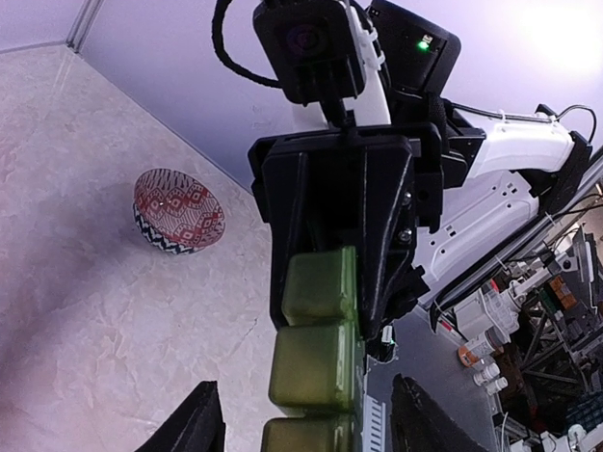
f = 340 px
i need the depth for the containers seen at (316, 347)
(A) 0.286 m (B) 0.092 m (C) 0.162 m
B
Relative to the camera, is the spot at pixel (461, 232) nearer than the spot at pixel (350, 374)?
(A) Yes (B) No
B
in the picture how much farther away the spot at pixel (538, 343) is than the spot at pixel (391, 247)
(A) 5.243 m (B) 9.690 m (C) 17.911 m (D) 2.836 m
D
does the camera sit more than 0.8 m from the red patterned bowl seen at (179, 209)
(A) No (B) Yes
A
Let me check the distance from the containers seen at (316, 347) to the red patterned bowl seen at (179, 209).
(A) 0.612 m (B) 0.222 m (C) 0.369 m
C
